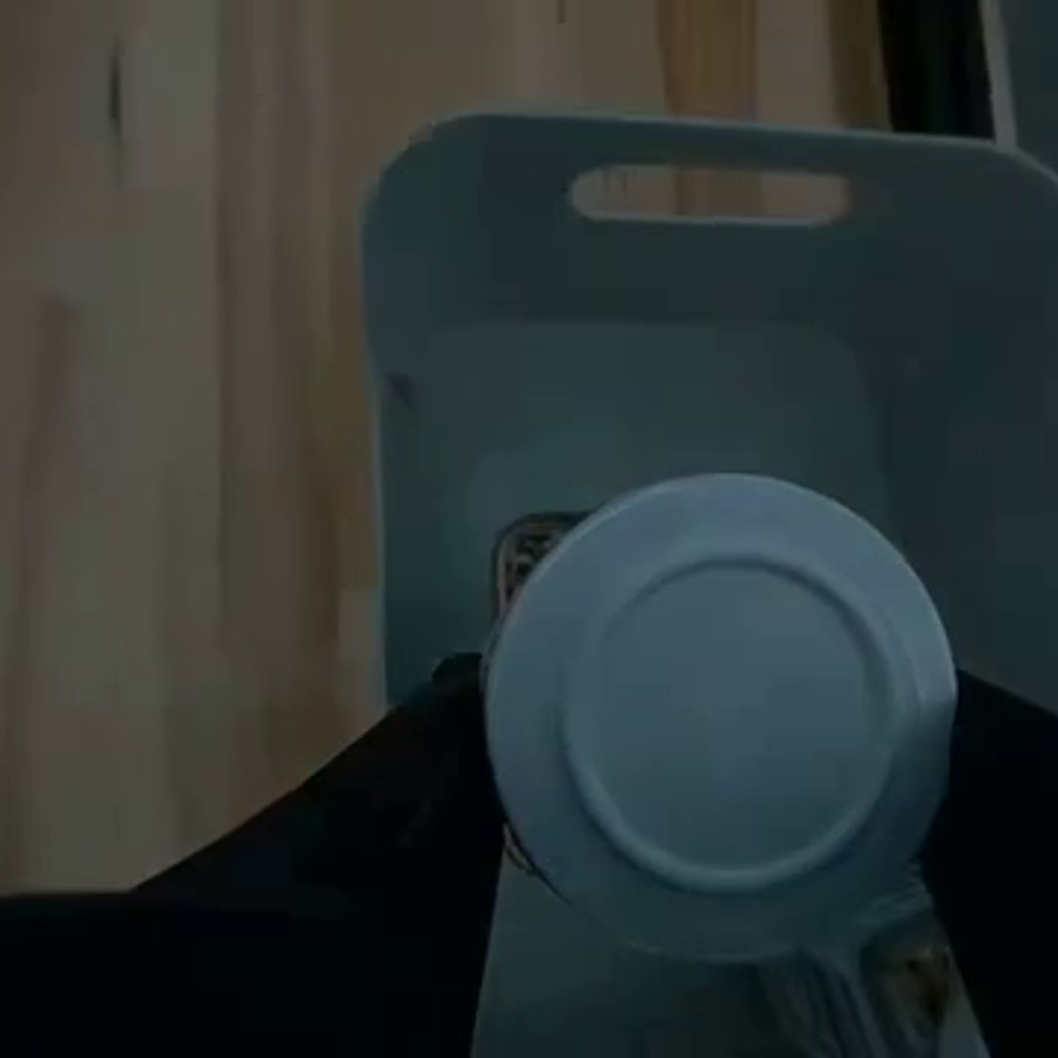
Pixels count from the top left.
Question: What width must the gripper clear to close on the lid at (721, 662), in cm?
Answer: 4 centimeters

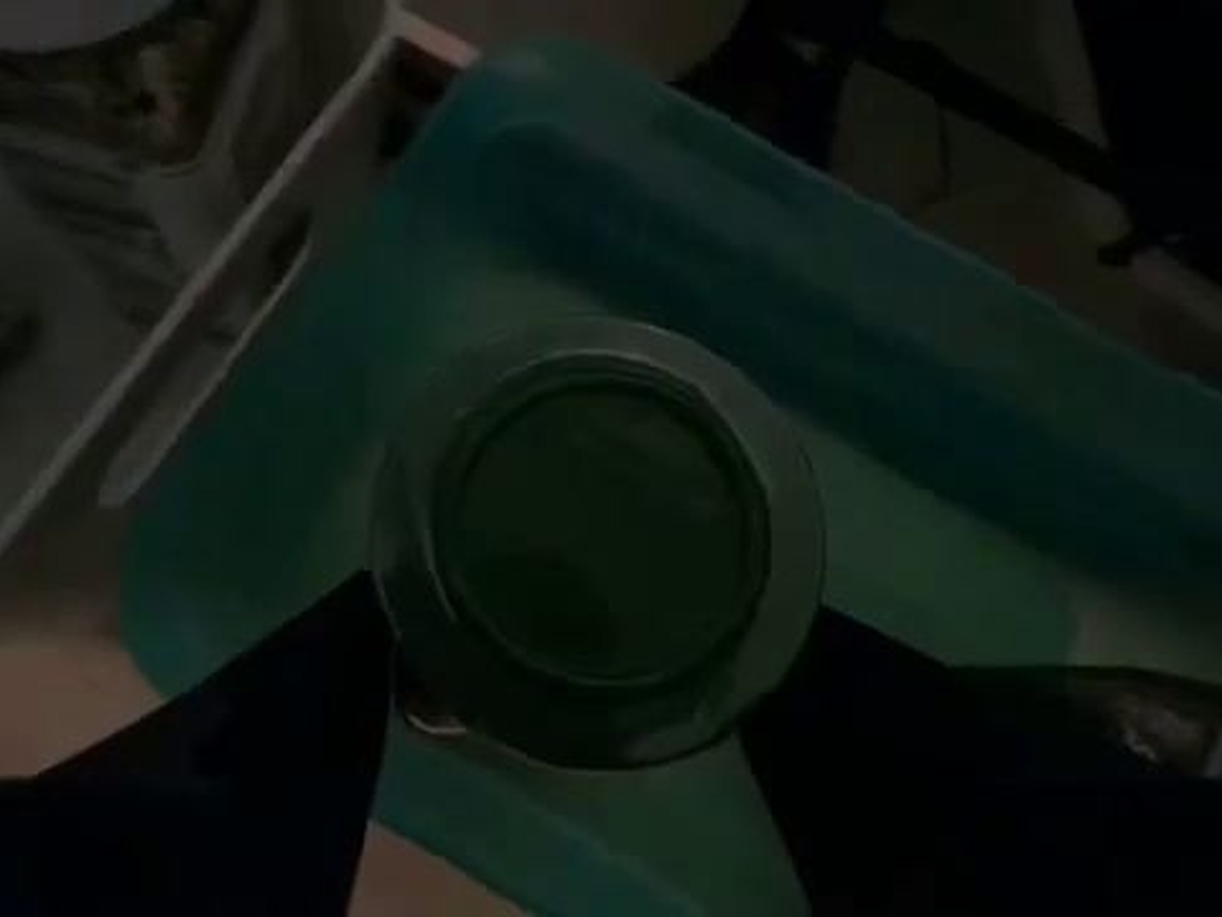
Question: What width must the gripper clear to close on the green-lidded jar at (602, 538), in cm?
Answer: 4 centimeters

